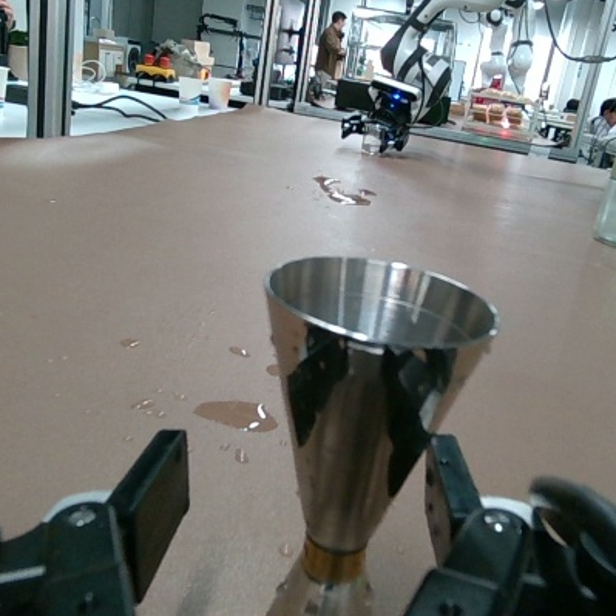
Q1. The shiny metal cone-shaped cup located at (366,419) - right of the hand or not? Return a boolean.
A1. True

